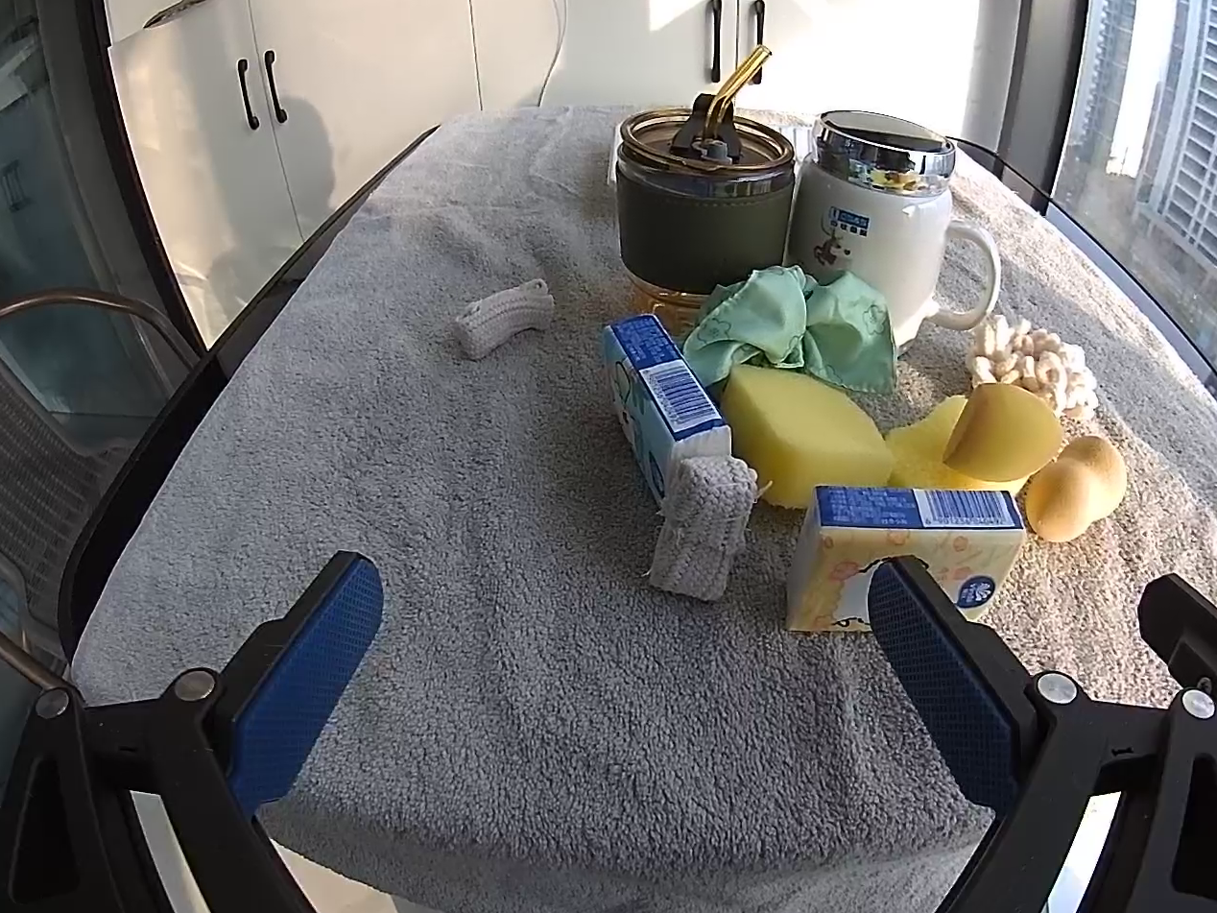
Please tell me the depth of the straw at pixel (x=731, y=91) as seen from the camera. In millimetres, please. 253 millimetres
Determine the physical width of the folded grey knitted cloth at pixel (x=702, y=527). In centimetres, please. 2.8 centimetres
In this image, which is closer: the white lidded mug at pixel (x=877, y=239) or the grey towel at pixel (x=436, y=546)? The grey towel
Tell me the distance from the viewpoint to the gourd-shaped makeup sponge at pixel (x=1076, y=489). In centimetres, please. 19.2 centimetres
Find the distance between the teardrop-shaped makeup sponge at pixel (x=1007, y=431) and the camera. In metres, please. 0.186 metres
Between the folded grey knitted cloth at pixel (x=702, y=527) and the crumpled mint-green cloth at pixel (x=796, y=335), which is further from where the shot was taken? The crumpled mint-green cloth
